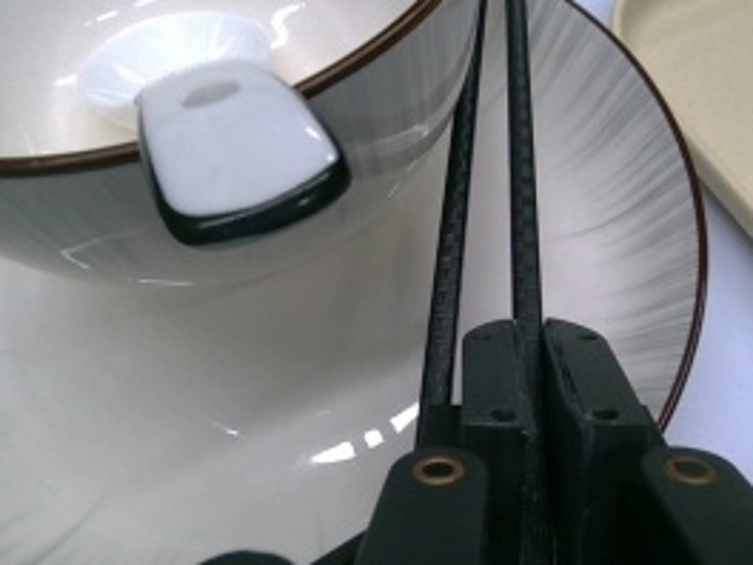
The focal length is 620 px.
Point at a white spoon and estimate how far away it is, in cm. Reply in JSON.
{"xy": [232, 152], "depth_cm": 5.8}
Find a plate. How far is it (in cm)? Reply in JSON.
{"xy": [44, 466], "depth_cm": 12.3}
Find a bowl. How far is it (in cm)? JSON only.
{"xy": [35, 181], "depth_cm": 7.5}
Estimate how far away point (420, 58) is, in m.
0.091
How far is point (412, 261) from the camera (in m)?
0.146
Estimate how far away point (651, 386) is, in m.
0.110
